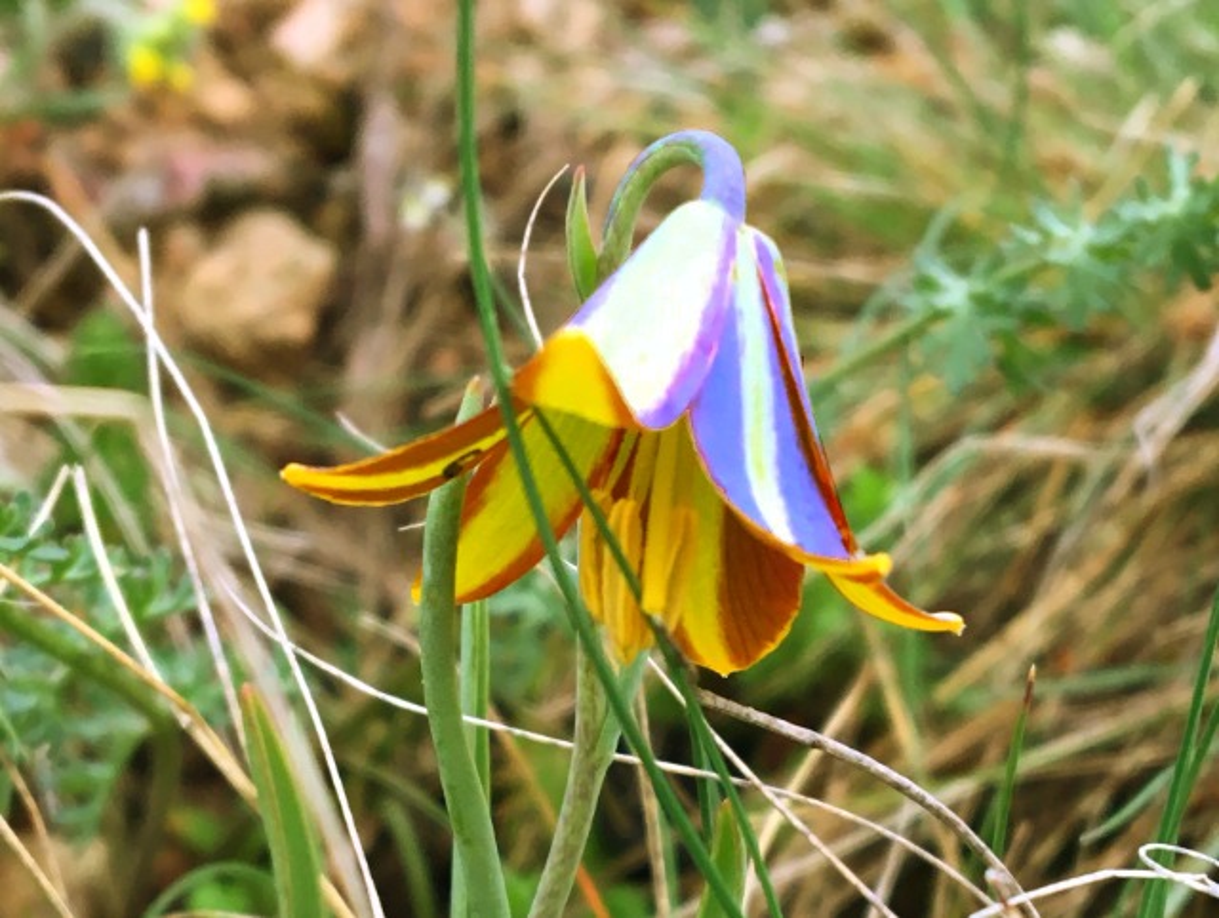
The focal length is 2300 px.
Give the 3D distance separating pixel 463,440 and the purple petal located at 766,419.
Answer:
Approx. 0.7 inches.
Give the 3D distance separating pixel 412,330 and the flower located at 659,446.
Answer:
Approx. 7.3 inches.
Give the 3D distance separating the yellow petal located at 404,465 and the rock located at 258,294.
Answer:
Approx. 7.5 inches.
Give the 3D distance separating pixel 863,94 and pixel 770,389.
Answer:
Approx. 7.8 inches.
How far back from the lens is the yellow petal located at 404,465?
Answer:
Approx. 5.0 inches.
Guess how far pixel 412,330 is from the lens.
Answer:
Approx. 12.7 inches.
What's the depth of the rock located at 258,294 in this frame?
Answer:
Approx. 12.3 inches.
